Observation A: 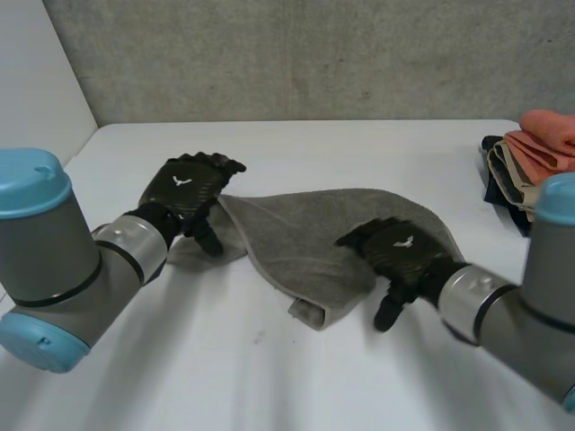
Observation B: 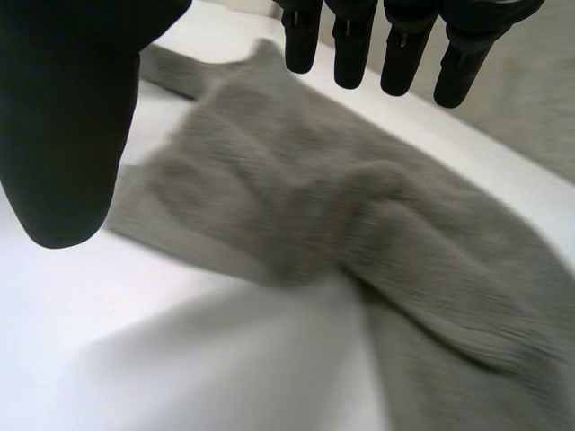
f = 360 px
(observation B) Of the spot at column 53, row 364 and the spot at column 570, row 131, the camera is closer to the spot at column 53, row 364.
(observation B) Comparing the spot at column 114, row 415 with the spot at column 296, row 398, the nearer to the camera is the spot at column 114, row 415.
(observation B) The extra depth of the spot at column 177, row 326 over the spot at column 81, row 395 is 4 cm.
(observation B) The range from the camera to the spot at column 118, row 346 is 20 cm.
